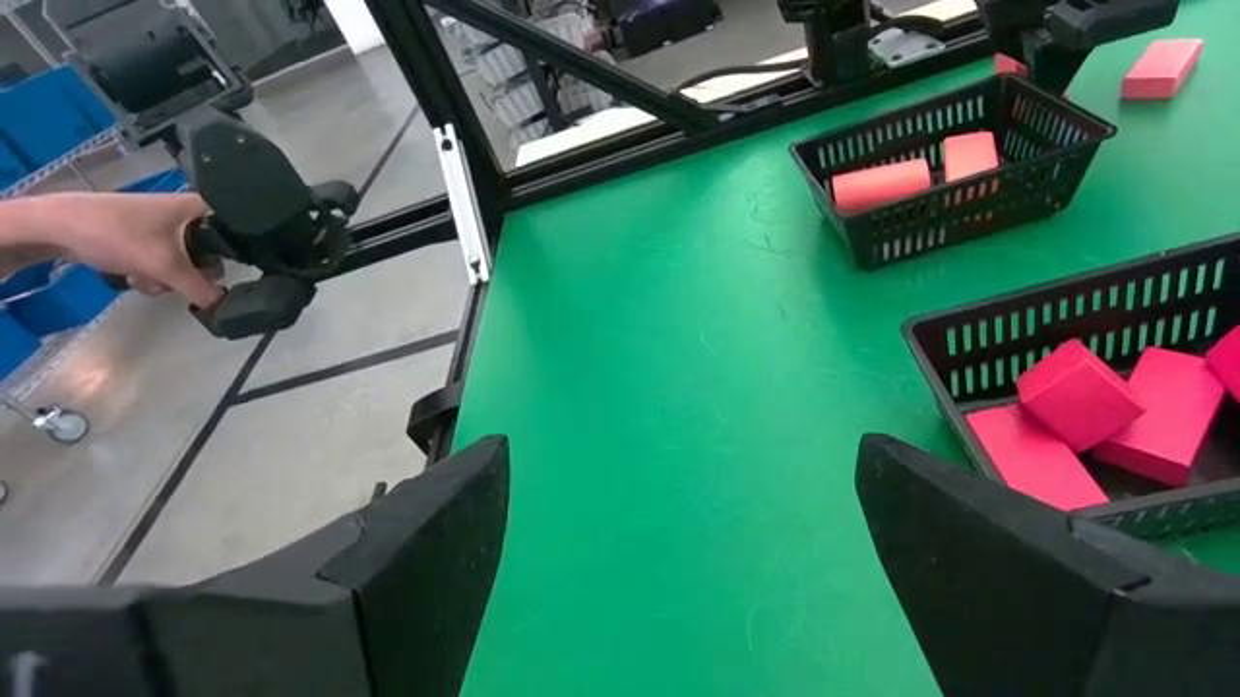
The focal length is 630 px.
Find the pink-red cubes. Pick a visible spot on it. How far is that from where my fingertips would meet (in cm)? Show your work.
Where the fingertips would meet: pixel (681, 457), depth ≈ 10.9 cm
Pink-red cubes: pixel (1076, 393), depth ≈ 24.3 cm
Ahead = object depth - fingertip depth = 24.3 - 10.9 = 13.4 cm
Right of the fingertips ≈ 16.7 cm
Down from the fingertips ≈ -0.2 cm
Total distance = sqrt(ahead^2 + right^2 + down^2) = sqrt(13.4^2 + 16.7^2 + (-0.2)^2) = 21.4 cm
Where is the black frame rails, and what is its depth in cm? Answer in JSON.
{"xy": [580, 78], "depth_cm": 53.8}
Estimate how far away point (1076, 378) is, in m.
0.24
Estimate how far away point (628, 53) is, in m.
3.43
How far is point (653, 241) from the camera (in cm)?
49.1
